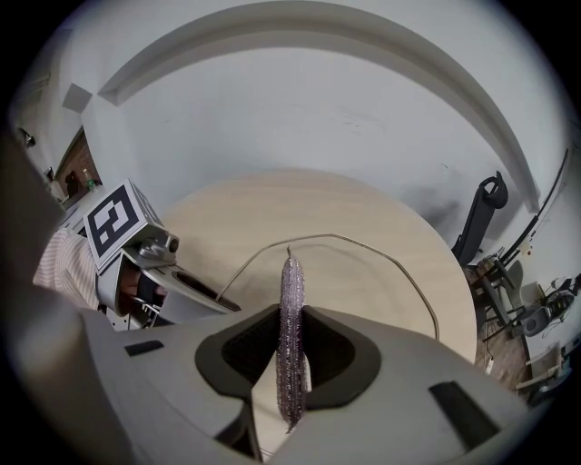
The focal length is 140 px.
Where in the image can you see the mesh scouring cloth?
[291,295]

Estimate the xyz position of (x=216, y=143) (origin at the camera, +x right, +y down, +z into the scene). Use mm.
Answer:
(-384, -466, 583)

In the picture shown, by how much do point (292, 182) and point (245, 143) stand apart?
0.337 m

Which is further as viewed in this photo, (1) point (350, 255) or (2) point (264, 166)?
(2) point (264, 166)

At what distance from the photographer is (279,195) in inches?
17.78

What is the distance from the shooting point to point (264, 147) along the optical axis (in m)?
0.605

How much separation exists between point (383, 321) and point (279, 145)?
741 mm

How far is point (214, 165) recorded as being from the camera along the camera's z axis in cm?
66.1

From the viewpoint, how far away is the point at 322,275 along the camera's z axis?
25.1cm

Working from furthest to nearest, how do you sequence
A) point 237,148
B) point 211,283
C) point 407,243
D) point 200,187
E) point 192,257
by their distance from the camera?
point 200,187, point 237,148, point 407,243, point 192,257, point 211,283

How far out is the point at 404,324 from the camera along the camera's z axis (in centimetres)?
17.7

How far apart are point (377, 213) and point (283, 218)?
325mm

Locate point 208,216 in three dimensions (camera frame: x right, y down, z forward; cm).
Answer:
(-23.4, -4.7, 35.4)

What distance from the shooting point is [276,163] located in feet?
2.148

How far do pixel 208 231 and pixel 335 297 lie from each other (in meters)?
0.321

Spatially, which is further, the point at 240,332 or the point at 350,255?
the point at 350,255

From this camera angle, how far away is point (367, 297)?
0.219 meters

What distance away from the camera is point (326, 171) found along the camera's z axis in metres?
0.668
